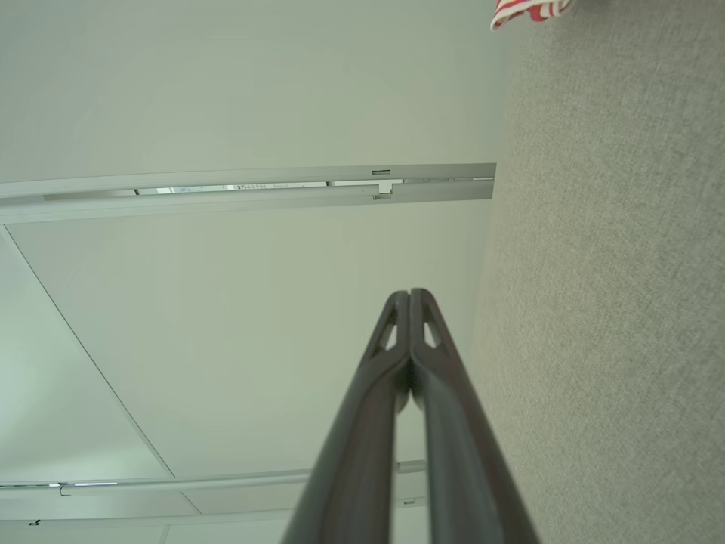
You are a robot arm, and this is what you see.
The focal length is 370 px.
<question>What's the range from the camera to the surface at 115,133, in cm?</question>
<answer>68.8</answer>
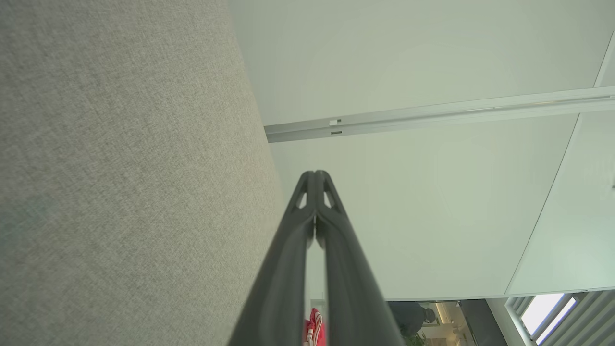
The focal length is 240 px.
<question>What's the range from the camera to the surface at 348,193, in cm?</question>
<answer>88.0</answer>
